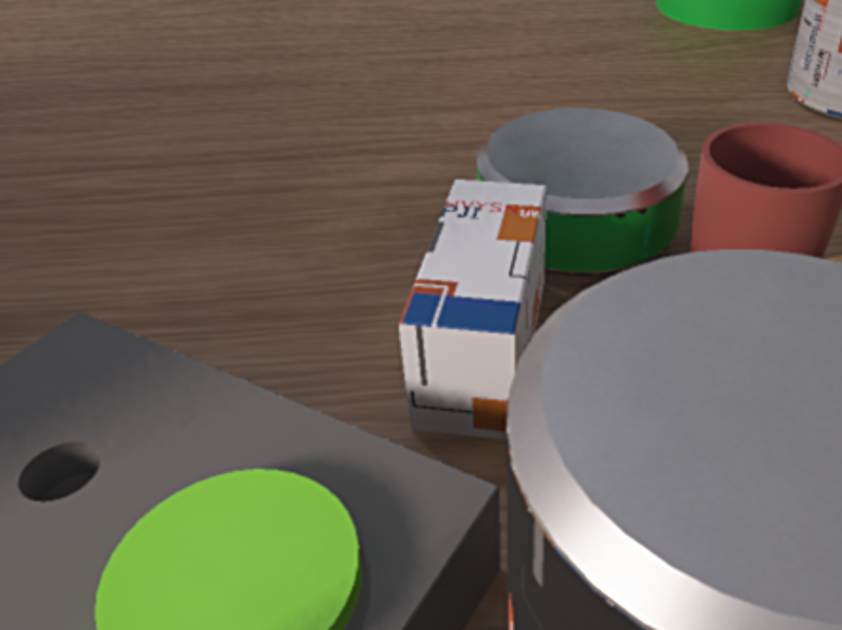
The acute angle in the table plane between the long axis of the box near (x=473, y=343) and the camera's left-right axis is 77°.
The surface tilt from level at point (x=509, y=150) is 0°.
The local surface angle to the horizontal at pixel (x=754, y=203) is 90°.
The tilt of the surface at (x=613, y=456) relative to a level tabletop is 0°.
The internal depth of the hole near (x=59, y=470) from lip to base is 1.2 centimetres.
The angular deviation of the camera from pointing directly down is 51°.
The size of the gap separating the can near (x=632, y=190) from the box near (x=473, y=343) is 0.5 centimetres.
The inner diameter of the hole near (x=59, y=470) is 1.9 centimetres.
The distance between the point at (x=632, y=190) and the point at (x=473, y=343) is 10.7 centimetres.
